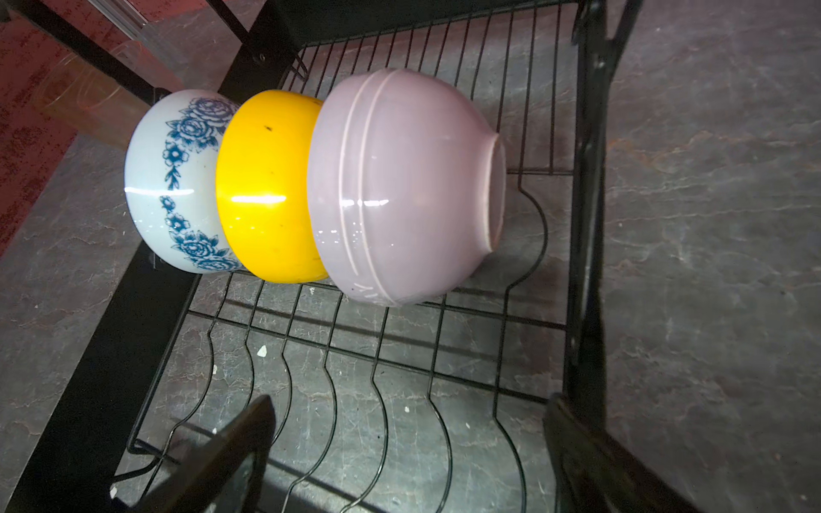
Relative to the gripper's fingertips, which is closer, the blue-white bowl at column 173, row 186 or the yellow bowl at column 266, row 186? The yellow bowl
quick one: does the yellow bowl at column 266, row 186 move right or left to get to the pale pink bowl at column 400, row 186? Right
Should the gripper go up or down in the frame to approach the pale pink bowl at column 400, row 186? Up
